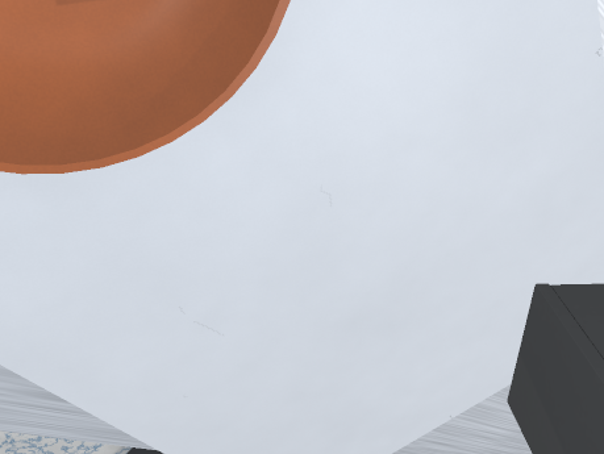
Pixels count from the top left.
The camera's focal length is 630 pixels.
<question>Give me the range from the camera to the bowl located at [61, 12]. Answer in a sentence.</question>
<answer>The bowl located at [61, 12] appears at a camera distance of 16.5 cm.</answer>
<question>I want the one farther from the camera, the point at [302, 224] or the point at [250, 403]. Answer in a sentence.</question>
<answer>Of the point at [302, 224] and the point at [250, 403], the one with the larger depth is the point at [250, 403].</answer>
<question>In terms of distance from the camera, does the point at [332, 113] exceed the point at [363, 441]? Answer yes or no.</question>
<answer>no</answer>
<question>i need the depth for the point at [513, 324]
Answer in a sentence.</question>
<answer>The point at [513, 324] appears at a camera distance of 37.6 cm.</answer>
<question>Estimate depth: the point at [145, 26]. Answer in a sentence.</question>
<answer>Seen from the camera, the point at [145, 26] lies at a depth of 17.4 cm.</answer>
<question>what is distance between the point at [302, 224] and the bowl located at [61, 12]
Answer in a sentence.</question>
<answer>The estimated distance from the bowl located at [61, 12] to the point at [302, 224] is 12.7 cm.</answer>
